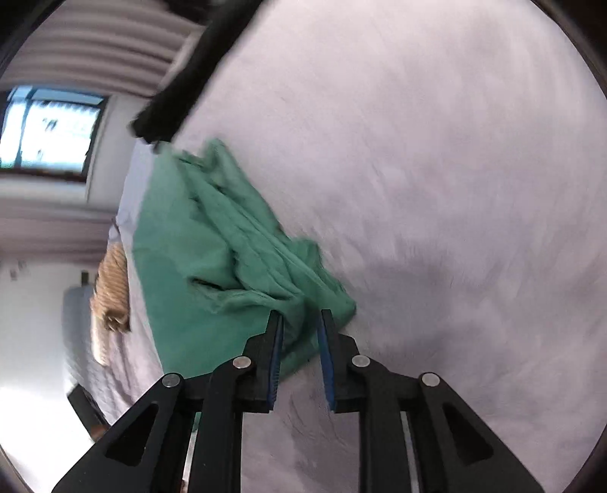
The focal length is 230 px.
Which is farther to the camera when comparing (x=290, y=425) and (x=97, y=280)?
(x=97, y=280)

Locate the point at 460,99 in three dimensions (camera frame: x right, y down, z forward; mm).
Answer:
(87, -86, 82)

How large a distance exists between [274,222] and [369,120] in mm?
97

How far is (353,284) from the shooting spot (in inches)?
5.02

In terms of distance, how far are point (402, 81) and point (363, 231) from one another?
3.94 inches

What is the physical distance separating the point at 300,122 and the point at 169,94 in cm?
38.5

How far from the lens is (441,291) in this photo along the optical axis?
9.6 centimetres

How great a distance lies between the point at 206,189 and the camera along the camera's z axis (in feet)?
0.63

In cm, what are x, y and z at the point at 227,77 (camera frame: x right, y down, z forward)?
(-10.7, -26.7, 26.0)

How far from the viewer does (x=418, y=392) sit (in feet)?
0.20

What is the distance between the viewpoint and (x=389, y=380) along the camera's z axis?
0.06 meters

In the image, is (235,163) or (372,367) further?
(235,163)

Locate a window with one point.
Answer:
[46,129]

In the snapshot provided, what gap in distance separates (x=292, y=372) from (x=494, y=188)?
17.1cm

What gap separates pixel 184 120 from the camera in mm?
365

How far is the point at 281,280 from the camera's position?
0.481ft

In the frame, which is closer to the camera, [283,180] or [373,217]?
[373,217]

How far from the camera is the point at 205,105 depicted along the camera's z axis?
11.82 inches
